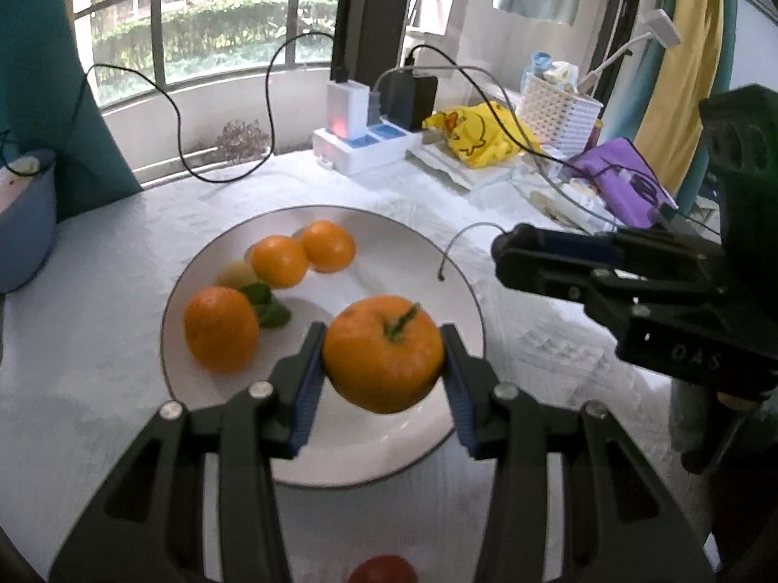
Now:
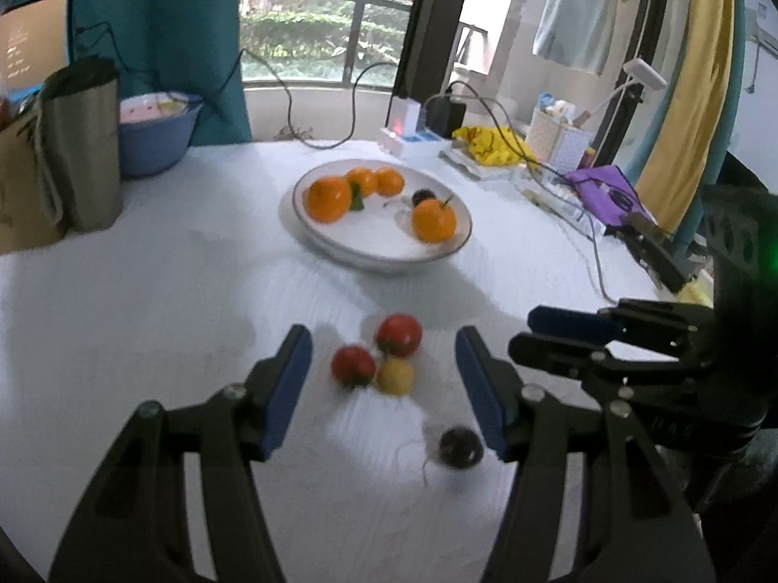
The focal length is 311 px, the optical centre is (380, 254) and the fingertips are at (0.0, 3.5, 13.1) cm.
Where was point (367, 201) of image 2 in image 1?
[296, 291]
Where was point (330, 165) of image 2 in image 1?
[231, 235]
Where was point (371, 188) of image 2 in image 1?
[298, 271]
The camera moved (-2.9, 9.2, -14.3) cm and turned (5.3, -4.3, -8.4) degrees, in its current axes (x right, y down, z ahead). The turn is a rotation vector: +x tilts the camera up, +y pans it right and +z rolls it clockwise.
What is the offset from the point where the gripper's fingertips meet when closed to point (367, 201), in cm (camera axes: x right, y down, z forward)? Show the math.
In image 1: (296, 291)
Lens distortion: small
Corrected for the turn = (296, 291) rotated by (-5.3, 4.3, 8.4) degrees = (313, 309)
Parallax in y = 309 - 201 = 108 px
Pixels from centre = 309 - 254 = 55 px
Depth = (focal length * move down - pixels from centre * move ahead) / parallax = (311 * 9.2 - 55 * (-14.3)) / 108 = (2861.2 - (-786.5)) / 108 = 3647.7 / 108 = 33.8 cm
Right of the camera = (x - centre x) * depth / focal length = (367 - 380) * 33.8 / 311 = -1.4 cm
Down from the camera = (y - centre y) * depth / focal length = (201 - 254) * 33.8 / 311 = -5.8 cm
From the fingertips = (right, down, depth) - fingertips = (-1.4, -5.8, 33.8) - (0.0, 3.5, 13.1) = (-1.4, -9.3, 20.7) cm
Between the fingers? no
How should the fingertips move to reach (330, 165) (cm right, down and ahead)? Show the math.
In image 1: (231, 235)
Lens distortion: small
Corrected for the turn = (231, 235) rotated by (-5.3, 4.3, 8.4) degrees = (261, 245)
Parallax in y = 245 - 165 = 80 px
Pixels from centre = 245 - 254 = -9 px
Depth = (focal length * move down - pixels from centre * move ahead) / parallax = (311 * 9.2 - (-9) * (-14.3)) / 80 = (2861.2 - 128.7) / 80 = 2732.5 / 80 = 34.2 cm
Right of the camera ~ -5.7 cm
Down from the camera ~ -10.2 cm
From the fingertips = (right, down, depth) - fingertips = (-5.7, -10.2, 34.2) - (0.0, 3.5, 13.1) = (-5.7, -13.7, 21.1) cm
Between the fingers? no
